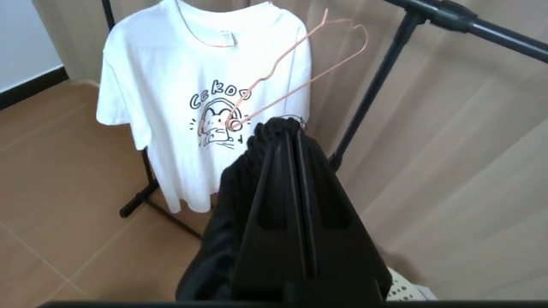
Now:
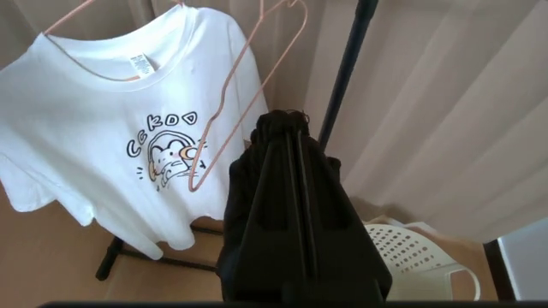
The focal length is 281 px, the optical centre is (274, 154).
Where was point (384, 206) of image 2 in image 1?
[392, 254]
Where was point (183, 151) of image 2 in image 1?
[230, 121]
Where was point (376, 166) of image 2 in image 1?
[393, 204]
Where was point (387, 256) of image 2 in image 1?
hidden
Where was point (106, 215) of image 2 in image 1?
[156, 148]
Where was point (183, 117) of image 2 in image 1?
[240, 91]
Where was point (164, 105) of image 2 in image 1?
[229, 76]
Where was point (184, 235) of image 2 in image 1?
[203, 200]
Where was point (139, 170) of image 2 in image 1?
[193, 122]
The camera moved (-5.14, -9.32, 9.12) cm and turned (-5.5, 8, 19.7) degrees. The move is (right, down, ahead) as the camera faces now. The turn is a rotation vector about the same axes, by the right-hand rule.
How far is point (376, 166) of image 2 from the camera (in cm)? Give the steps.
Same point in image 1: (393, 204)
Lens distortion: small
Without the rotation = (393, 204) rotated by (5.5, -8, -19.7) degrees = (354, 141)
Disparity in y = 141 - 166 = -25 px
Pixels from centre = 141 - 154 = -13 px
Depth = (focal length × move down - pixels from centre × move ahead) / disparity = (281 × (-9.32) - (-13) × 9.12) / (-25) = (-2618.92 - (-118.56)) / (-25) = -2500.36 / (-25) = 100.0 cm
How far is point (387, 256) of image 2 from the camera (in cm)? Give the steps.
Same point in image 1: hidden, so can't triangulate
Depth by eye ≈ 121.2 cm
